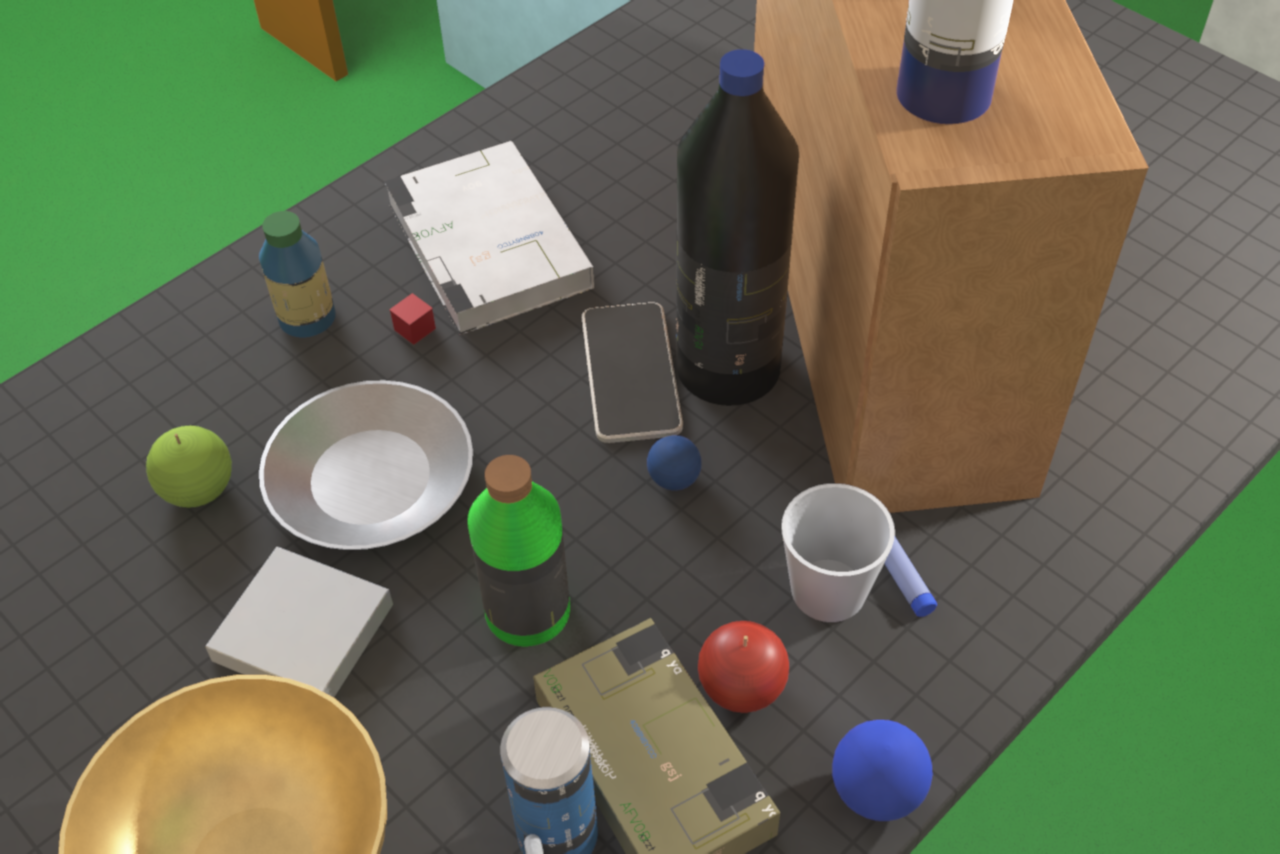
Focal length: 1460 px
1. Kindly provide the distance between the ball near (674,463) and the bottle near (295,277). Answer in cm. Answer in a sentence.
The straight-line distance between the ball near (674,463) and the bottle near (295,277) is 35.6 cm.
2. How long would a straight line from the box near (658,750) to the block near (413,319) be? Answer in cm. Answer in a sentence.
Between the box near (658,750) and the block near (413,319), the distance is 45.3 cm.
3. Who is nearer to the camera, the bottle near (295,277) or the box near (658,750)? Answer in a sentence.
When the bottle near (295,277) and the box near (658,750) are compared by distance to the camera, the closer is the box.
